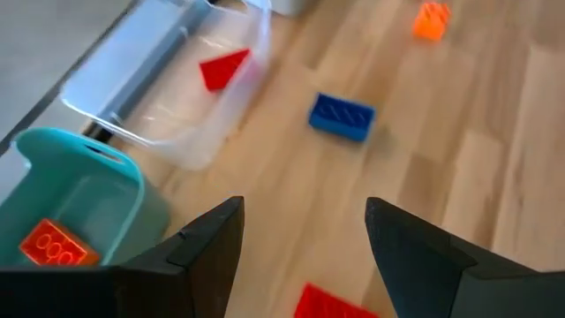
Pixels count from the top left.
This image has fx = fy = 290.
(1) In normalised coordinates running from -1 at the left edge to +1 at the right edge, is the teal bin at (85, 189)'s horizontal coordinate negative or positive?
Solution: negative
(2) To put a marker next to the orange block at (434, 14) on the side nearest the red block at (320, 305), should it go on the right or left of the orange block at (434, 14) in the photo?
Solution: left
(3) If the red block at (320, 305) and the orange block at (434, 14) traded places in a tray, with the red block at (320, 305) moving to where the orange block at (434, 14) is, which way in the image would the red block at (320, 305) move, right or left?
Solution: right
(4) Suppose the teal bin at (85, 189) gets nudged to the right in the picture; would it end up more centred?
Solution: yes
